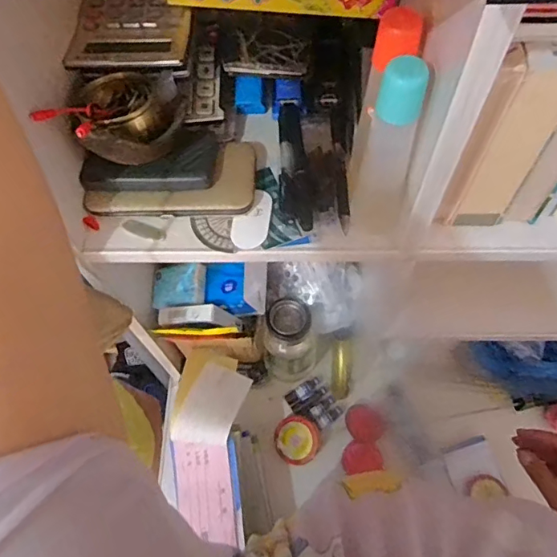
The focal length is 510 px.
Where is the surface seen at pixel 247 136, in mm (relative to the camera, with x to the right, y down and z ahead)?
(-31, -144, 512)

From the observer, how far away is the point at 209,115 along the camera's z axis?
48.2 cm

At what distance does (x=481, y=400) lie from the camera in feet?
2.650

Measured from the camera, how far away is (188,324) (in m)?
0.637

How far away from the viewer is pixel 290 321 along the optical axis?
71.9 centimetres

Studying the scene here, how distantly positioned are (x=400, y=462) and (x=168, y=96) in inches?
24.52

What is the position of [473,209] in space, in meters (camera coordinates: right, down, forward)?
(0.170, -0.060, 0.439)

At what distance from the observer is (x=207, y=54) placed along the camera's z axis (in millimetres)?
491

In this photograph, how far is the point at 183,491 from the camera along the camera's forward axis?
2.199 ft

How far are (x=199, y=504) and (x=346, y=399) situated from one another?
0.288m

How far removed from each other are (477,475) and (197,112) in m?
0.655

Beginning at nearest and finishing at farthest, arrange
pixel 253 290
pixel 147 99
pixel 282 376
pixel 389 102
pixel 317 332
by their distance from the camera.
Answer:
pixel 389 102, pixel 147 99, pixel 253 290, pixel 317 332, pixel 282 376

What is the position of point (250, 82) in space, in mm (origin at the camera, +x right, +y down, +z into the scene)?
(-28, -192, 494)

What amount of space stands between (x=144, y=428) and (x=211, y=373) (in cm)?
21.4

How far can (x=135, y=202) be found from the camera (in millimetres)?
462

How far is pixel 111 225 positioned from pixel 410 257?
0.913 ft

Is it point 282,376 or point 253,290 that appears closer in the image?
point 253,290

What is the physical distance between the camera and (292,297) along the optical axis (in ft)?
2.352

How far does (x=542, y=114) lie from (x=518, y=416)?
0.602 m

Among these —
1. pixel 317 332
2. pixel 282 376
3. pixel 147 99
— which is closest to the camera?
pixel 147 99

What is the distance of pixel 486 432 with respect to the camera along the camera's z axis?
0.791m

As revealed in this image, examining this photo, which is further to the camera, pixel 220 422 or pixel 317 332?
pixel 317 332

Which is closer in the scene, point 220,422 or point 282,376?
point 220,422
